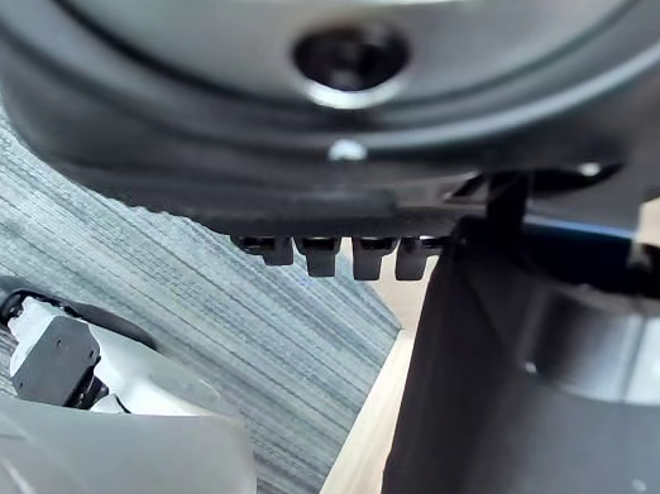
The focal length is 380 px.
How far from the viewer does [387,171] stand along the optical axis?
48 millimetres

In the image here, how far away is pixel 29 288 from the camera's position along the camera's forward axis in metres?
0.46

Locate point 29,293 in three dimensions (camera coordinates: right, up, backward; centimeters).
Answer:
(-34.4, -5.5, -44.9)

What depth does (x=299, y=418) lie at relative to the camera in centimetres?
59.3

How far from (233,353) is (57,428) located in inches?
18.40

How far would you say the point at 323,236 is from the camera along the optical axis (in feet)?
0.31

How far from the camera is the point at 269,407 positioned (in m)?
0.57

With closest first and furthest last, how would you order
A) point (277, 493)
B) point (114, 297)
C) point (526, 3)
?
point (526, 3) < point (114, 297) < point (277, 493)

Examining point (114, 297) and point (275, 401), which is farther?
point (275, 401)

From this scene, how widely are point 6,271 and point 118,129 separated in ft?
1.79

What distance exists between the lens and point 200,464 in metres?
0.16

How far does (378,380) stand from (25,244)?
0.55 metres

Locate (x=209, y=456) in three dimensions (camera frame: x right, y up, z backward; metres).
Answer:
(-0.056, -0.097, -0.168)

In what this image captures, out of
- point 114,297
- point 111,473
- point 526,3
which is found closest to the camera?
point 526,3

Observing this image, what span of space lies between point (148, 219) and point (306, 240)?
1.642 ft

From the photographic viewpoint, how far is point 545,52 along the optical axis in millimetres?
39

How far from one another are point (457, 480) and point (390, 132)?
0.04m

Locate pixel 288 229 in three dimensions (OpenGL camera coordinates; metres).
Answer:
(-0.009, 0.004, -0.083)

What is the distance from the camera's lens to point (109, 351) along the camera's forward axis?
27.2 centimetres

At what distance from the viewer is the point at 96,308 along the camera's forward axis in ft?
1.61

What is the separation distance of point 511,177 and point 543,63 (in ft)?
0.05

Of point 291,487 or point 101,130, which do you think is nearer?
point 101,130

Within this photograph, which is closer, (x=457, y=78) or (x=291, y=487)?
(x=457, y=78)
